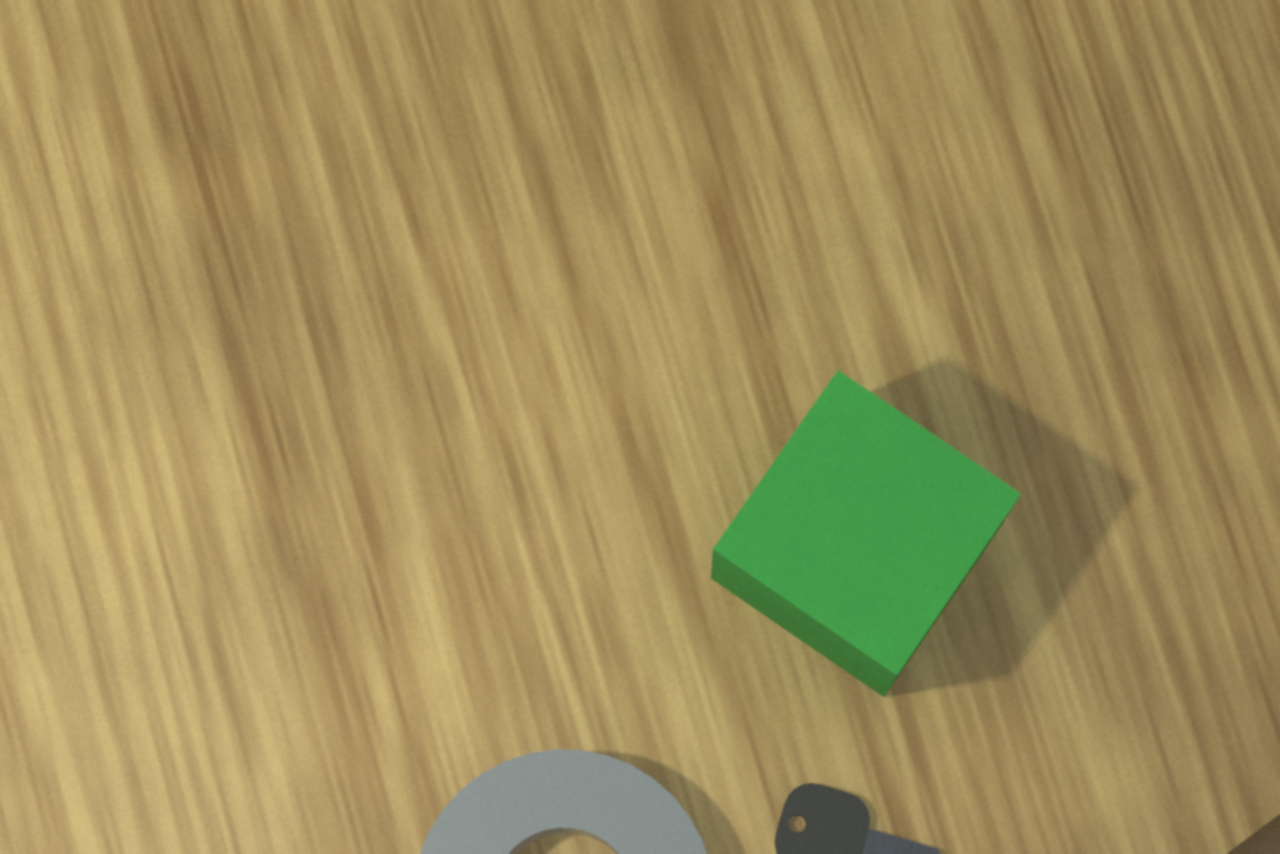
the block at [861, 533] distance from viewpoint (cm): 76.0
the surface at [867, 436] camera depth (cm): 76.3
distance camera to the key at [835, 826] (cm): 79.3
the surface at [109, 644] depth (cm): 80.5
